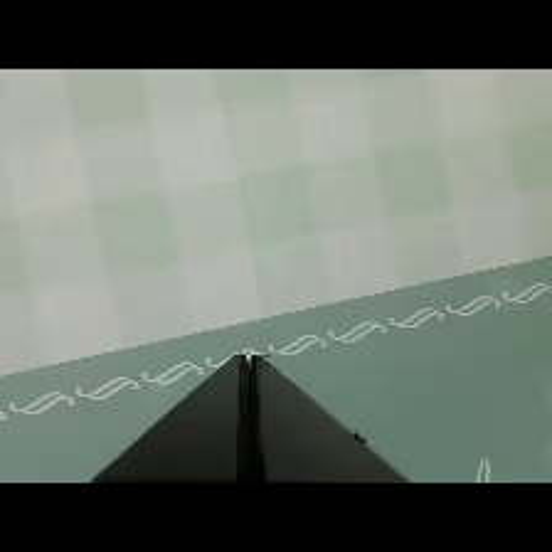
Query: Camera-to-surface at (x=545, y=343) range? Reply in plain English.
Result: Roughly 13.6 in from the viewpoint.
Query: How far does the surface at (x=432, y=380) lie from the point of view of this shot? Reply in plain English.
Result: Roughly 13.3 in from the viewpoint.
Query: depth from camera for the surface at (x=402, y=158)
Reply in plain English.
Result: 13.1 in.
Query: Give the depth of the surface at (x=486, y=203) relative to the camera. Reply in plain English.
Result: Somewhere near 13.4 in.
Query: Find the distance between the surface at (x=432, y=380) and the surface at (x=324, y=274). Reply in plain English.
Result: My estimate is 3.4 in.
